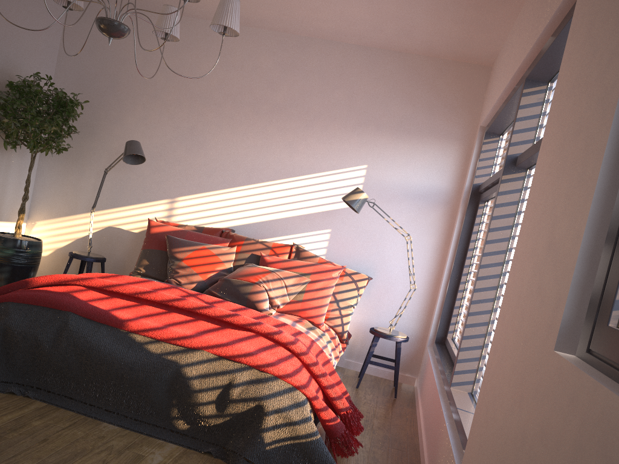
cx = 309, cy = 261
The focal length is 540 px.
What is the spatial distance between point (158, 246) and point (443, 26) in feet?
9.42

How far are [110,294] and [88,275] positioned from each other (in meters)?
0.49

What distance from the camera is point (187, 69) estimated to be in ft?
16.9

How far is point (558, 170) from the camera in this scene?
163 cm

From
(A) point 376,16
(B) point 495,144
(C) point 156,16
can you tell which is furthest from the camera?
(C) point 156,16

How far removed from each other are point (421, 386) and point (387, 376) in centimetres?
57

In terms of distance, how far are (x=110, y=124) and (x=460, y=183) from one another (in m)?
3.41

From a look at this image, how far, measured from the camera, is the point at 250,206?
5080 millimetres

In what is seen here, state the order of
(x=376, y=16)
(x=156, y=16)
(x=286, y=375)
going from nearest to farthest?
1. (x=286, y=375)
2. (x=376, y=16)
3. (x=156, y=16)

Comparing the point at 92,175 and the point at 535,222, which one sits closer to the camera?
the point at 535,222

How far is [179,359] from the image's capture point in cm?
279

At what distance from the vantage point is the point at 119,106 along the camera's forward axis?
5.27 metres

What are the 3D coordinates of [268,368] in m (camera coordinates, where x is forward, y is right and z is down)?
(2.79, -0.22, 0.56)

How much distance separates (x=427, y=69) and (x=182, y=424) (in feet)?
12.0

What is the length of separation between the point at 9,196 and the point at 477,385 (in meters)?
4.60

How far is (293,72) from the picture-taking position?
4969 millimetres

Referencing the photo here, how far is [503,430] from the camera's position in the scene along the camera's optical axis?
1576 mm

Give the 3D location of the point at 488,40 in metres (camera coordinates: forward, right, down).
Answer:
(4.14, 1.38, -1.71)

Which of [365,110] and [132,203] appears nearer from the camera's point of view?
[365,110]

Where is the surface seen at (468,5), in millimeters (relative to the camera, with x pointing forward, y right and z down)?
(3635, 1078, -1741)

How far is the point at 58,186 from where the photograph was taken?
5416 millimetres

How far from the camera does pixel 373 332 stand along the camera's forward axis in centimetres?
442

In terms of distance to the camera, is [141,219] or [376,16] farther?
[141,219]
